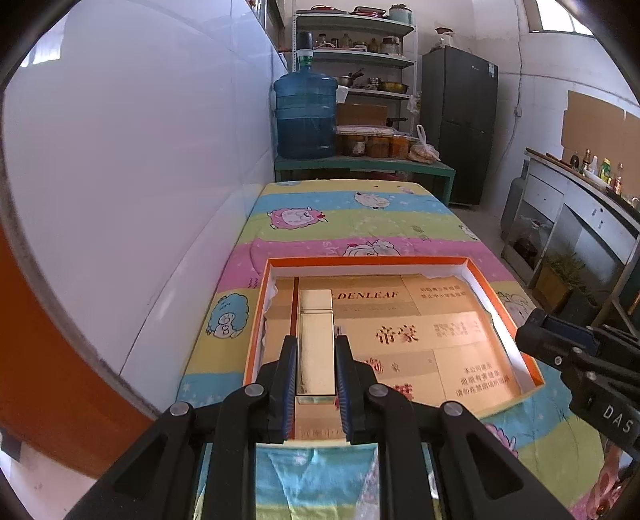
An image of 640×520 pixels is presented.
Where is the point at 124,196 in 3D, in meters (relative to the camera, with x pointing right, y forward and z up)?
(-0.155, 0.144, 0.066)

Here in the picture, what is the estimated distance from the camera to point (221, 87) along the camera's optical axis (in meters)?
0.305

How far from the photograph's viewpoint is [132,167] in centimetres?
14.7

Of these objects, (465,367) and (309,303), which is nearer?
(309,303)

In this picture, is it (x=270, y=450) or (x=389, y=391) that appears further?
(x=270, y=450)

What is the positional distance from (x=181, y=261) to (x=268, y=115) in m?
0.761

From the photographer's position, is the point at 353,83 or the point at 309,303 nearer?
the point at 309,303

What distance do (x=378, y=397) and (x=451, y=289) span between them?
295 mm

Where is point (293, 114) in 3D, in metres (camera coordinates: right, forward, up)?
(-0.101, 0.836, 0.669)

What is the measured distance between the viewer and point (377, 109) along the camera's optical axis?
0.908 m

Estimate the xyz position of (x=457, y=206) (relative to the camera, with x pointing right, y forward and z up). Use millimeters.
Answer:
(1316, 1974, 675)

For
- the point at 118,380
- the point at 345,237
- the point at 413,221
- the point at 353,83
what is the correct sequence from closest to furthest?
1. the point at 118,380
2. the point at 345,237
3. the point at 413,221
4. the point at 353,83

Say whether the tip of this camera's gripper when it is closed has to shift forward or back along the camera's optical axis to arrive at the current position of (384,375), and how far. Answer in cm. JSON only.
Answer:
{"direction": "forward", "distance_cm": 9.0}

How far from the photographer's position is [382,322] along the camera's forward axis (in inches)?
10.61

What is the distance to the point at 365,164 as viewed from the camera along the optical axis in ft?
3.051

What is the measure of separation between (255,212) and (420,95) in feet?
6.461

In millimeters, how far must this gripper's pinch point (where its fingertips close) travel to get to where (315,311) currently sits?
18

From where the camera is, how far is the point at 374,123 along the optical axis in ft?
3.113

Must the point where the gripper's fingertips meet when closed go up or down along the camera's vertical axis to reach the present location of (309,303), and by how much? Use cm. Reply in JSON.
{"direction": "up", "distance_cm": 2.2}

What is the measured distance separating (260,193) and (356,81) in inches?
69.31

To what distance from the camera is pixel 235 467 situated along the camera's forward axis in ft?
0.145

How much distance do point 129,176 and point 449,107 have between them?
6.967ft

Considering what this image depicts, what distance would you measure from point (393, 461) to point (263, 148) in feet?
2.654

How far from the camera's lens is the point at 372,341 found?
0.251 meters

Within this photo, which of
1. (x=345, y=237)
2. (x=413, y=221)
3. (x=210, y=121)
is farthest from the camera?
(x=413, y=221)

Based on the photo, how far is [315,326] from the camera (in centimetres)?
12.1

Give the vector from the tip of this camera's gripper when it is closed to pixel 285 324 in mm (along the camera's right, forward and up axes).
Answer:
(-36, 136, -16)
